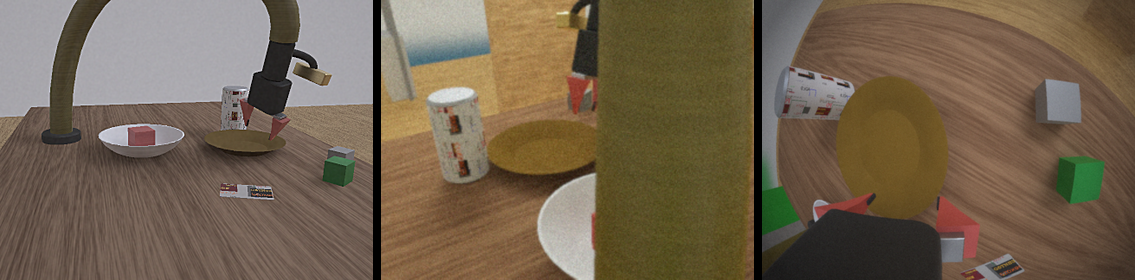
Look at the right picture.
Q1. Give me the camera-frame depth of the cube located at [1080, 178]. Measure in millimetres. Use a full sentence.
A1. The cube located at [1080, 178] lies at roughly 101 mm from the camera.

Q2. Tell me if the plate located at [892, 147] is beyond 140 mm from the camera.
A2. Yes

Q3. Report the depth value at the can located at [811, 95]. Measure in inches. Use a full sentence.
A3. The distance between the lens and the can located at [811, 95] is 5.1 in.

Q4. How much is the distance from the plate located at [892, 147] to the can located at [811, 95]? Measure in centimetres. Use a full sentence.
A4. As the crow flies, the plate located at [892, 147] to the can located at [811, 95] is 12.9 cm.

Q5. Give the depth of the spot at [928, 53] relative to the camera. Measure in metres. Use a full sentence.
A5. Looking through the camera, the spot at [928, 53] is about 0.173 m away.

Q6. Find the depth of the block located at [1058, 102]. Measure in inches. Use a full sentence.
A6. In this image, the depth of the block located at [1058, 102] is roughly 4.2 in.

